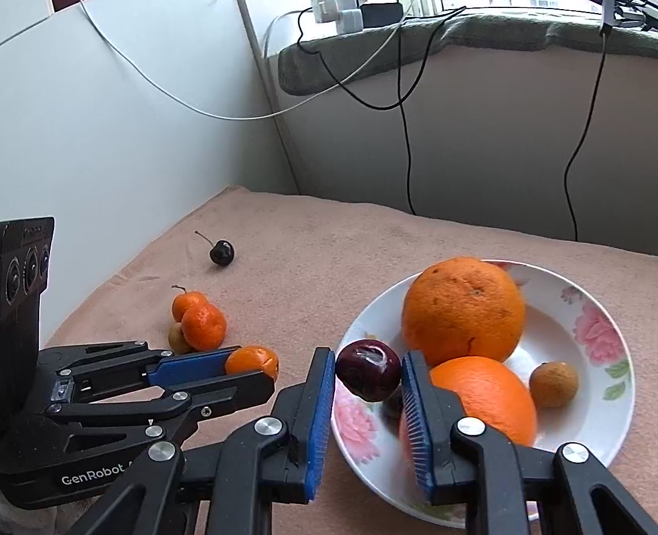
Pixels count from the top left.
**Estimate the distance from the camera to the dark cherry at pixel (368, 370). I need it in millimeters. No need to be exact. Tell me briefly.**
Roughly 117 millimeters.

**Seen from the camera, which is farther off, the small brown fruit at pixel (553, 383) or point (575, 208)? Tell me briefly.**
Point (575, 208), I'd say.

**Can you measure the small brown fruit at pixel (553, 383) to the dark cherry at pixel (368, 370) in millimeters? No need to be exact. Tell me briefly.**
Somewhere around 116 millimeters.

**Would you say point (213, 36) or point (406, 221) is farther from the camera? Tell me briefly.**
That's point (213, 36).

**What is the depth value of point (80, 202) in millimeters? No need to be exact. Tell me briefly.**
Estimated at 374 millimeters.

